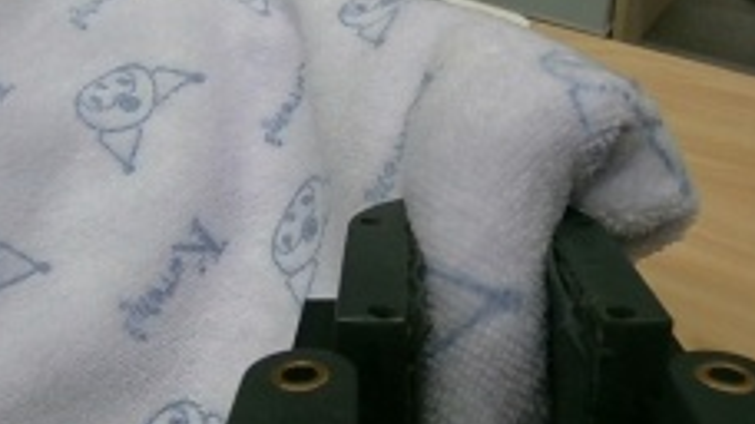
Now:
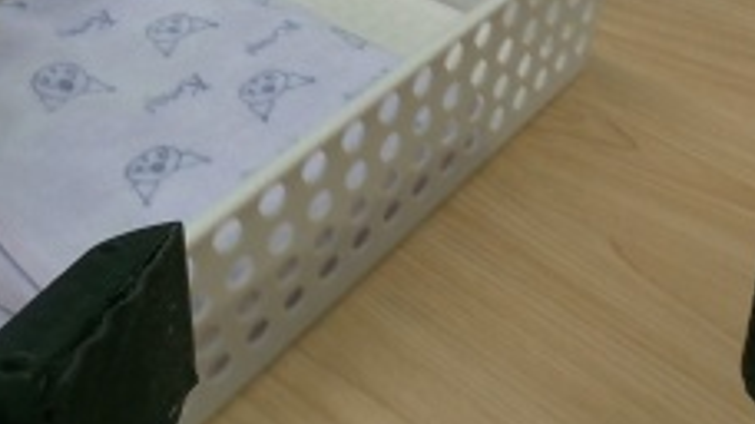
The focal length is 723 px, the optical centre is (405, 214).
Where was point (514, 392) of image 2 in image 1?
hidden
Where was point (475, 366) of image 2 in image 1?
hidden
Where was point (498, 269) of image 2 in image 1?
hidden
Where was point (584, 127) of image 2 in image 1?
hidden
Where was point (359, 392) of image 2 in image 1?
hidden
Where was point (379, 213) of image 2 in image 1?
hidden
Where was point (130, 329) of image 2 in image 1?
on the gripper
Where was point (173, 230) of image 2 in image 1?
on the gripper
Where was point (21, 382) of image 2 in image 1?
on the gripper
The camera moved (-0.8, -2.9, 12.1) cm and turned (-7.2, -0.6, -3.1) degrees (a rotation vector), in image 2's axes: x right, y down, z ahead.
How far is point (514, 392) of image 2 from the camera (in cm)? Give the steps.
In image 1: hidden, so can't triangulate
Estimated depth ≈ 21.9 cm
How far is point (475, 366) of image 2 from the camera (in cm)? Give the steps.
In image 1: hidden, so can't triangulate
Estimated depth ≈ 22.5 cm
